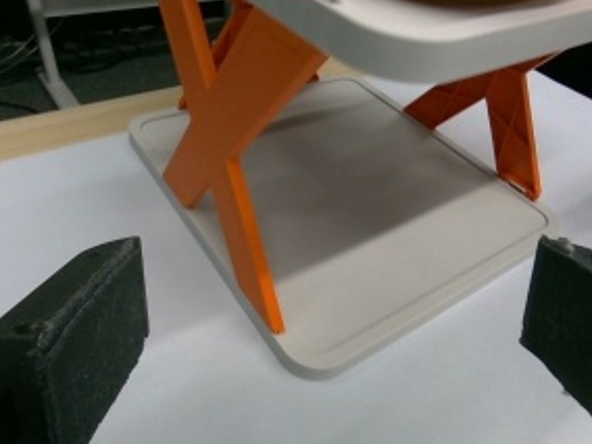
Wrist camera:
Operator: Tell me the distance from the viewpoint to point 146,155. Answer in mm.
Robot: 333 mm.
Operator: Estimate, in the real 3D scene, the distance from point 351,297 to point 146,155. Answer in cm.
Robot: 18.3 cm.
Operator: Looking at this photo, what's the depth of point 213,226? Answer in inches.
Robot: 11.2 in.
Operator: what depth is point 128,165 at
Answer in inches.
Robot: 13.3 in.
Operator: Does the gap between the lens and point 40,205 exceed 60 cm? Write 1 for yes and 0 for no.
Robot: 0
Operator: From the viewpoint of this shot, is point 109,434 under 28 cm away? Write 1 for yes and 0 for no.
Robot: 1
